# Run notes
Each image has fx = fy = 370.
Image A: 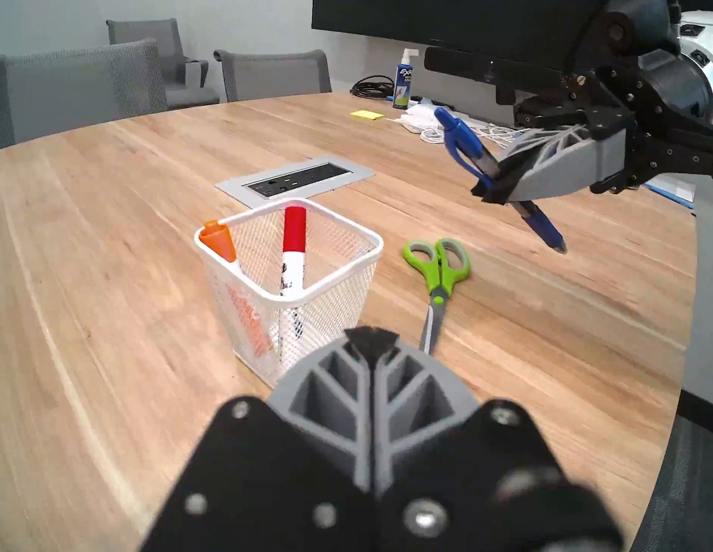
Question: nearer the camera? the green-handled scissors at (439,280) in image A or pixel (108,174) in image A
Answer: green-handled scissors at (439,280) in image A

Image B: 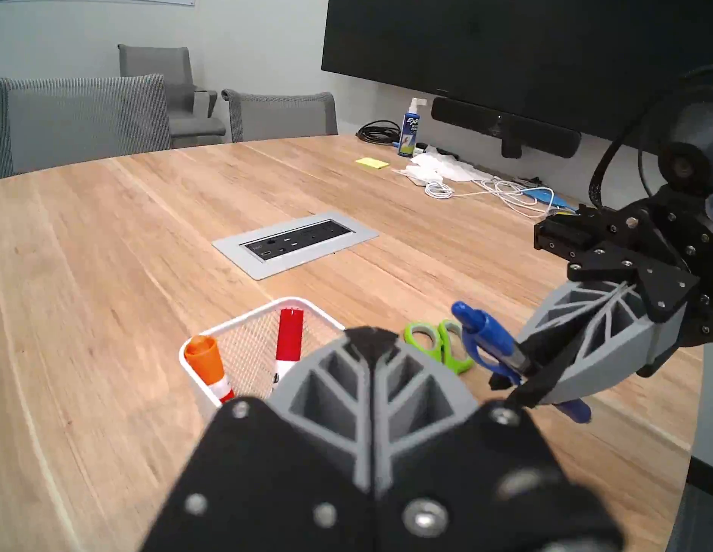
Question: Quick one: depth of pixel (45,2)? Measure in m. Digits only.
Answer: 1.493

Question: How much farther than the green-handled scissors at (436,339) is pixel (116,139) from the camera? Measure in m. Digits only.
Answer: 0.504

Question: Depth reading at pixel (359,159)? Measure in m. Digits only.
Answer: 1.060

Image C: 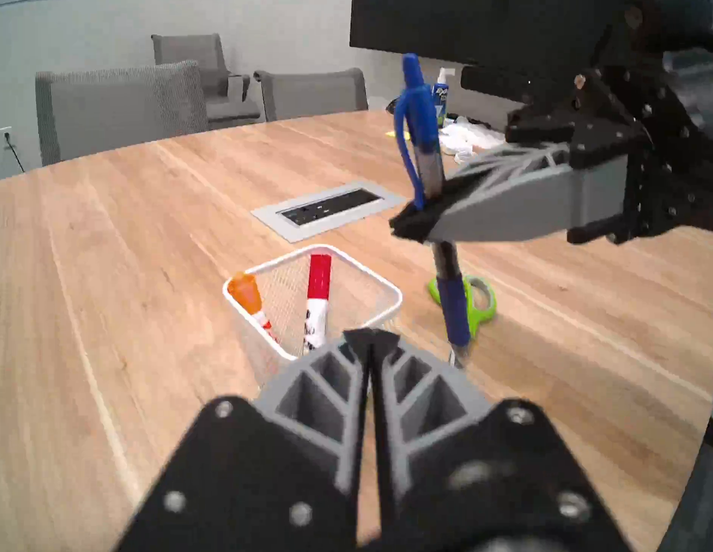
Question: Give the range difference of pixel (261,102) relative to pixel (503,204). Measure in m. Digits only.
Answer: 2.171

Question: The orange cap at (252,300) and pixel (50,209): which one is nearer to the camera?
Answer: orange cap at (252,300)

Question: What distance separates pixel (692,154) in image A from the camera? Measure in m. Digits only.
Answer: 0.157

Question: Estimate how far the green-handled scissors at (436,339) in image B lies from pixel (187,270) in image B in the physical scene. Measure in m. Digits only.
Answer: 0.321

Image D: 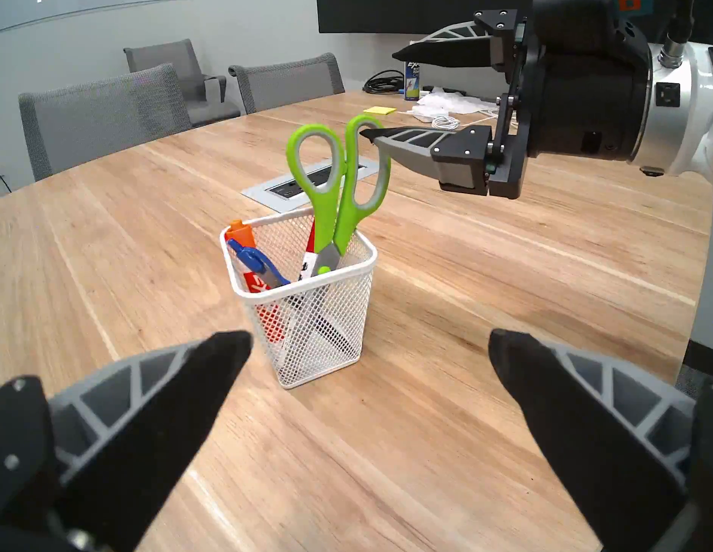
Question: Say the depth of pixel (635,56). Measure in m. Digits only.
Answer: 0.153

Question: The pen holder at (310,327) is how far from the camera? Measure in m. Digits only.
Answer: 0.267

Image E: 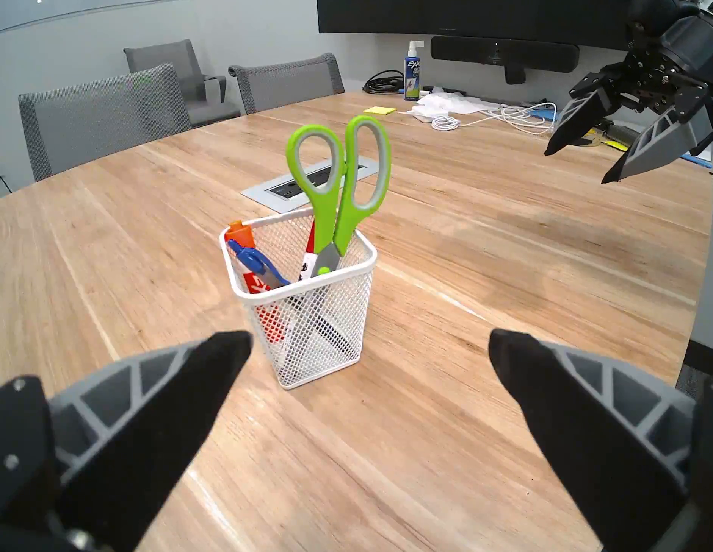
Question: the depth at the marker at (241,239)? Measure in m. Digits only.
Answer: 0.276

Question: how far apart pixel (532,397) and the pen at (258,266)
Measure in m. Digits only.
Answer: 0.205

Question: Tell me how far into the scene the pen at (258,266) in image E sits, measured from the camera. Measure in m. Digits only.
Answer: 0.258

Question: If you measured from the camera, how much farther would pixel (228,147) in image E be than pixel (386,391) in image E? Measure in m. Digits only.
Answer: 0.521

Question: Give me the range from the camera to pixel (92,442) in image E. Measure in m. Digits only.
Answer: 0.059

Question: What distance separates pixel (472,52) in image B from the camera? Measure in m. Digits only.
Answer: 0.990

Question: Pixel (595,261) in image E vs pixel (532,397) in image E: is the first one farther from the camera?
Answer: Yes

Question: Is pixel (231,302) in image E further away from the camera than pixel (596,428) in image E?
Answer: Yes

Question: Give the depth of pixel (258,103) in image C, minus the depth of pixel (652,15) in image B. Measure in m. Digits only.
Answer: 1.655

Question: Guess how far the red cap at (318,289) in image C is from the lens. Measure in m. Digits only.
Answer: 0.289

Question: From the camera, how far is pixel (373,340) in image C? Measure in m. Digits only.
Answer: 0.111

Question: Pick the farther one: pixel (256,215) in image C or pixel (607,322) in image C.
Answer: pixel (256,215) in image C

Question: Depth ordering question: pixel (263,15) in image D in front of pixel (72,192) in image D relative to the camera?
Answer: No

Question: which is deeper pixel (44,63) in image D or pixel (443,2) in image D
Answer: pixel (44,63) in image D

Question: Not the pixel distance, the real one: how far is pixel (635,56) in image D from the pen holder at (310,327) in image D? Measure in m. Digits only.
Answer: 0.256

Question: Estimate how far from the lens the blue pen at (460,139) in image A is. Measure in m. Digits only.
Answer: 0.159

